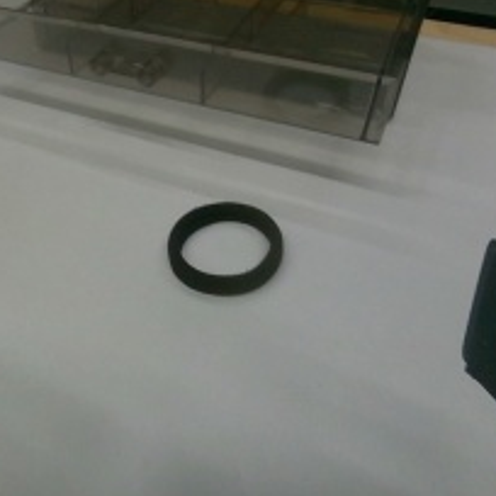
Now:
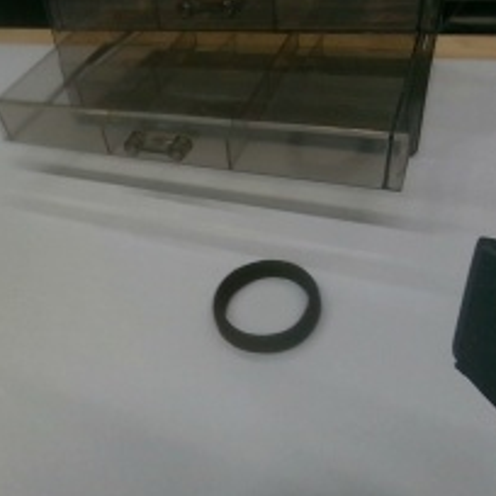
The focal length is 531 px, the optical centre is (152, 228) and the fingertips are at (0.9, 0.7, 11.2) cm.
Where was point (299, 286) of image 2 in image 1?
[261, 232]
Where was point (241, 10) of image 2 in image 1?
out of view
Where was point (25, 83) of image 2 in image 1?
out of view
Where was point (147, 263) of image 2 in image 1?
[101, 194]
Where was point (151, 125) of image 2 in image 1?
[123, 45]
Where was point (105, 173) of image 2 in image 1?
[66, 102]
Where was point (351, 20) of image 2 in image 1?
out of view
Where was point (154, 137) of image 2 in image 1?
[124, 59]
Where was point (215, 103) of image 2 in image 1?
[192, 41]
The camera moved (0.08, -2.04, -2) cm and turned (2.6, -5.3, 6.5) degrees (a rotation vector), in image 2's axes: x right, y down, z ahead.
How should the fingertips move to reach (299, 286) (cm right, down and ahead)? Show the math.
Same point in image 1: (261, 232)
Lens distortion: small
Corrected for the turn = (261, 232) rotated by (-2.6, 5.3, -6.5) degrees = (314, 241)
Shift in y = 241 − 286 = -45 px
Pixels from centre = 241 − 228 = 13 px
Depth = (focal length × move down − pixels from centre × move ahead) / shift = (531 × (-2.04) − 13 × (-2)) / (-45) = (-1083.24 − (-26)) / (-45) = -1057.24 / (-45) = 23.5 cm
Right of the camera = (x − centre x) × depth / focal length = (299 − 152) × 23.5 / 531 = 6.5 cm
Down from the camera = (y − centre y) × depth / focal length = (286 − 228) × 23.5 / 531 = 2.6 cm
From the fingertips = (right, down, depth) − fingertips = (6.5, 2.6, 23.5) − (0.9, 0.7, 11.2) = (5.6, 1.9, 12.3) cm
Between the fingers? no
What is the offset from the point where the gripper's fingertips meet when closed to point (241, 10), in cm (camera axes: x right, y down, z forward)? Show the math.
Same point in image 1: out of view, so can't triangulate
Depth by eye ≈ 29.0 cm
Right of the camera = (x − centre x) × depth / focal length = (241 − 152) × 29.0 / 531 = 4.9 cm
Down from the camera = (y − centre y) × depth / focal length = (10 − 228) × 29.0 / 531 = -11.9 cm
From the fingertips = (right, down, depth) − fingertips = (4.9, -11.9, 29.0) − (0.9, 0.7, 11.2) = (4.0, -12.6, 17.8) cm
Between the fingers? no
